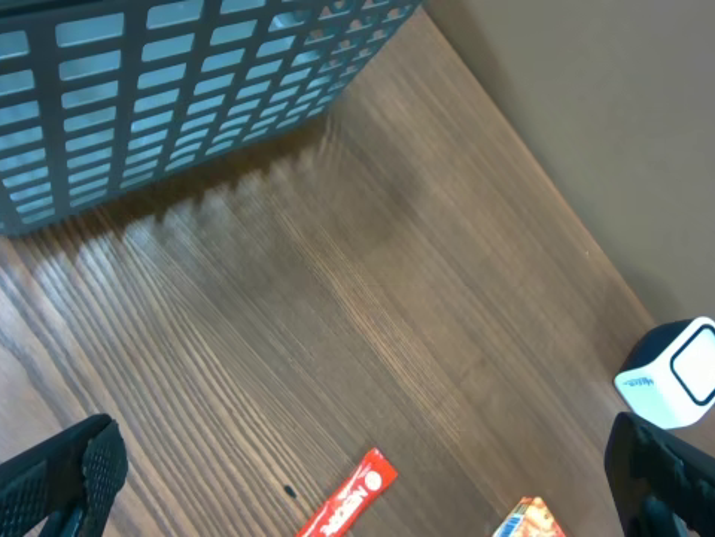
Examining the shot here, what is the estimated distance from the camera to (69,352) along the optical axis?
1.165 ft

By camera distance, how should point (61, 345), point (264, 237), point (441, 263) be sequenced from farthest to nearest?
point (441, 263) > point (264, 237) > point (61, 345)

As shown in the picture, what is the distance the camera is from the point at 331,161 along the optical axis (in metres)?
0.511

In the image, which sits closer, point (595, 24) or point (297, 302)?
point (297, 302)

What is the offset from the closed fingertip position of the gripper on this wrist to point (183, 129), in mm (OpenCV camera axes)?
(-118, -128, 232)

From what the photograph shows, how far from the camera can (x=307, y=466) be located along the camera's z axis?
403mm

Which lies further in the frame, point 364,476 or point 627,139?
point 627,139

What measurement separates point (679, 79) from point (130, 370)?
2.027 ft

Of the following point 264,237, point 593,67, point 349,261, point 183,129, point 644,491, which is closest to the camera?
point 644,491

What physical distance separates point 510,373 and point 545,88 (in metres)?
0.370

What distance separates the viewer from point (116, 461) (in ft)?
0.312

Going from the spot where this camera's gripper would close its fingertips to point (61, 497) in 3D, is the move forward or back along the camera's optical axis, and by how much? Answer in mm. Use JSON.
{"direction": "back", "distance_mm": 17}

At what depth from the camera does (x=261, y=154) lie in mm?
476

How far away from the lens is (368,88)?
56.6 cm

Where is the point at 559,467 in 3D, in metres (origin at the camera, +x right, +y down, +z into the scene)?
(0.218, 0.215, 0.514)

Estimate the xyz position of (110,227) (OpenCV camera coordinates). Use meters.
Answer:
(-0.200, -0.033, 0.395)

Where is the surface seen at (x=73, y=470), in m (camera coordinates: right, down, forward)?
(-0.047, 0.034, 0.080)

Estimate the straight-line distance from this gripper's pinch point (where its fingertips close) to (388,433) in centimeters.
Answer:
36.8

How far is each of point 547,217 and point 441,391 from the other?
29.7 centimetres

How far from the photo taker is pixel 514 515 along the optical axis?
1.540 feet

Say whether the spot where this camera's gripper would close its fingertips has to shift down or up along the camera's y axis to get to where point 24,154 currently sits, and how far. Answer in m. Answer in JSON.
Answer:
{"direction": "up", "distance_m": 0.091}

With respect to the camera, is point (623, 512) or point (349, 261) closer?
point (623, 512)

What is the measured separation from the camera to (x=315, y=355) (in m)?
0.436

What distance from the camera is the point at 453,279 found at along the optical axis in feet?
1.746

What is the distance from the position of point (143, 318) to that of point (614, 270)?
0.595 metres

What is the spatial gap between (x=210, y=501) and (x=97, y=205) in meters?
0.251

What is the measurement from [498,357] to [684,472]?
0.470 meters
